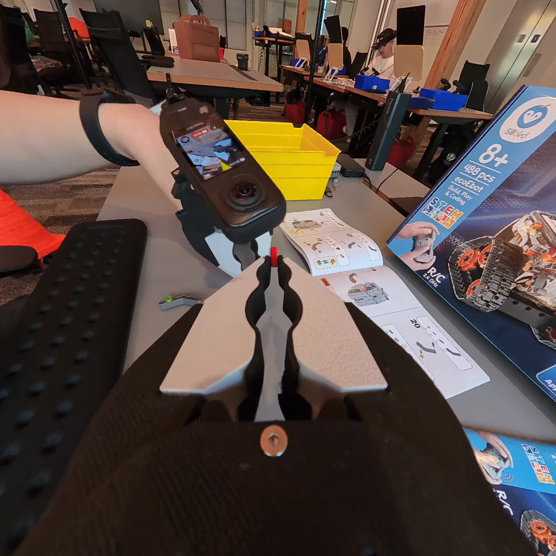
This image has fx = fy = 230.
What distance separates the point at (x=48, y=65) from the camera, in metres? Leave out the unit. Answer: 2.783
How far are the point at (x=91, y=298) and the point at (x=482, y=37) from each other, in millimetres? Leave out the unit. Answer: 7146
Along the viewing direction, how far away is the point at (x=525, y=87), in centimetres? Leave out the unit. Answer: 25.7
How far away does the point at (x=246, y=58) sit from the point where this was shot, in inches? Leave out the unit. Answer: 74.4
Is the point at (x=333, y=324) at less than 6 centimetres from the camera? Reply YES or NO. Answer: NO
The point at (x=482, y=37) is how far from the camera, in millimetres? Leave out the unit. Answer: 4266
